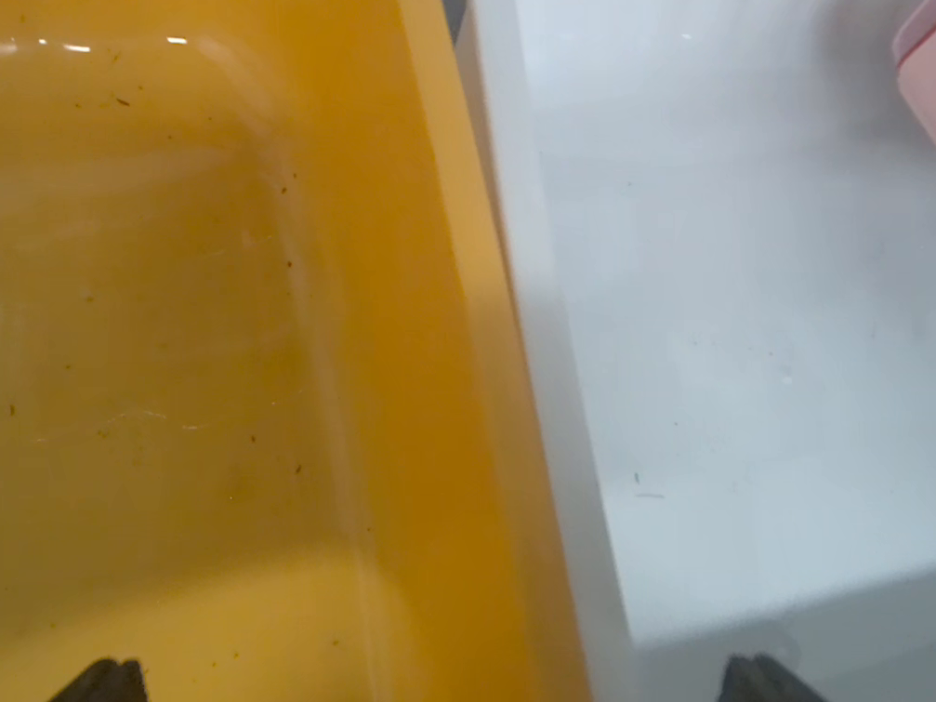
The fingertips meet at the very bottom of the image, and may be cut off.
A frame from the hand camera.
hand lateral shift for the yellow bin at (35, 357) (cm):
left by 8.8
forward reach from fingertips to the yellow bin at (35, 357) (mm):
60
